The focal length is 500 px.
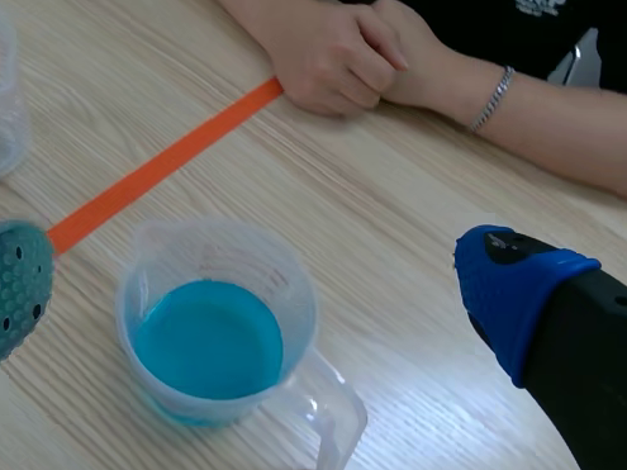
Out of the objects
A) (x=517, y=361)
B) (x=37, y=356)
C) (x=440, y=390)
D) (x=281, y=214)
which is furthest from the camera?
(x=281, y=214)

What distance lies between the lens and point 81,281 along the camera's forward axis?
304mm

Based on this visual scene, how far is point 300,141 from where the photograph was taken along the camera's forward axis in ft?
1.362

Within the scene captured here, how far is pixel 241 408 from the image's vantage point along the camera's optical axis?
8.49 inches

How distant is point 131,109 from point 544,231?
0.357m

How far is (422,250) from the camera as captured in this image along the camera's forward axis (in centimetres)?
38.4

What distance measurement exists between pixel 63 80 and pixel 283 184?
0.195 metres

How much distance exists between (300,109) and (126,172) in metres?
0.162

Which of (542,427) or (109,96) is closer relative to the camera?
(542,427)

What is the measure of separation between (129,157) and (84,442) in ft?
0.650

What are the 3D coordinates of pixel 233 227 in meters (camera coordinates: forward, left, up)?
(0.253, 0.041, 0.004)

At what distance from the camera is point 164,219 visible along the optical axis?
34.1cm

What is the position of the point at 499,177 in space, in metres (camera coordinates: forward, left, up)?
(0.450, -0.167, 0.052)

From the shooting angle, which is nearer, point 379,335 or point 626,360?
point 626,360

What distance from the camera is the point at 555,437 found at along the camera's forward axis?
0.327m

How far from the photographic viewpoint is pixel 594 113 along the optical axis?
0.433 metres

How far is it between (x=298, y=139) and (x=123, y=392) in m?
0.238

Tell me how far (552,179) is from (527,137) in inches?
2.12

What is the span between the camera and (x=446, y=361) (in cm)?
33.8

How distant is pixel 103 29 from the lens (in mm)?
429

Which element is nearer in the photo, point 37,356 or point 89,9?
point 37,356

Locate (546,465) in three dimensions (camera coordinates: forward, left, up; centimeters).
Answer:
(31.6, -14.7, -14.6)

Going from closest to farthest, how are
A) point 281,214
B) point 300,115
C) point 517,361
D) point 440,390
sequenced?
point 517,361 → point 440,390 → point 281,214 → point 300,115
